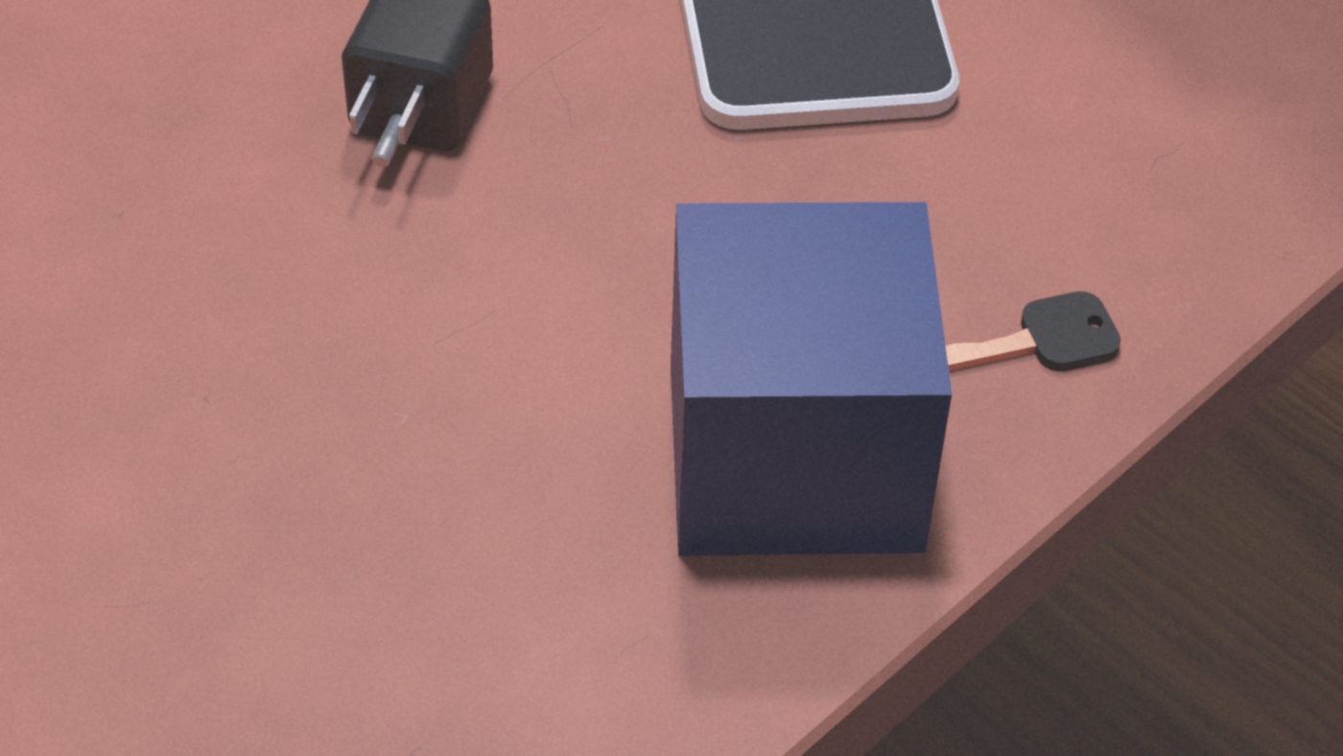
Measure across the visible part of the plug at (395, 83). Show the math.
Physical size ≈ 3.7 cm
Opposite edges: (344, 83), (485, 83)
Size in the image = 485 - 344 = 141 px
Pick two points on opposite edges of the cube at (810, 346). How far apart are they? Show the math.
Physical size ≈ 7.9 cm
Opposite edges: (809, 203), (813, 554)
Size in the image = √((813 - 809)² + (554 - 203)²) = 351 px
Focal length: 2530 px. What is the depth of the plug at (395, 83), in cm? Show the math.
Distance from the camera = focal length · physical size / size in the image = 2530 · 3.7 / 141 = 66.4 cm
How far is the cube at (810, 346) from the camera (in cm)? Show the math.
Distance from the camera = focal length · physical size / size in the image = 2530 · 7.9 / 351 = 56.9 cm
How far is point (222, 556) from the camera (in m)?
0.573
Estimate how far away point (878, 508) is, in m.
0.565
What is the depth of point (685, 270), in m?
0.556
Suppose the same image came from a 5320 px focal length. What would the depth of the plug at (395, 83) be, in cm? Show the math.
Distance from the camera = focal length · physical size / size in the image = 5320 · 3.7 / 141 = 139.6 cm
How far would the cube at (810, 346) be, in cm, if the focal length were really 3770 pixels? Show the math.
Distance from the camera = focal length · physical size / size in the image = 3770 · 7.9 / 351 = 84.9 cm
